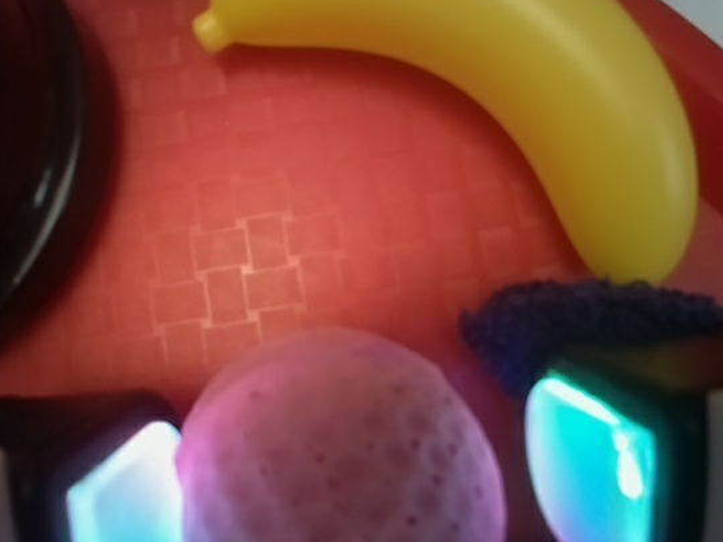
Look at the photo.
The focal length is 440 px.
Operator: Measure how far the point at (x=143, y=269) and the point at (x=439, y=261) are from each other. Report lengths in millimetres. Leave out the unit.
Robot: 53
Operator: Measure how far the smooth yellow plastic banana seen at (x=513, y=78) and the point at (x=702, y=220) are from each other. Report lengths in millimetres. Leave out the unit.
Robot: 53
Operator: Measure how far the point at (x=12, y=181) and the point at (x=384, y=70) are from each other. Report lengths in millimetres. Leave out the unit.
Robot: 68
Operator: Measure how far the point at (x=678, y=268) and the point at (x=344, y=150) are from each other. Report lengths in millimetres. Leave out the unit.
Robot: 69
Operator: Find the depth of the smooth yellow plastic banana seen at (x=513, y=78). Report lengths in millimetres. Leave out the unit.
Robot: 66
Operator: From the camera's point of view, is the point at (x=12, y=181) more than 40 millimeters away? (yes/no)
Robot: yes
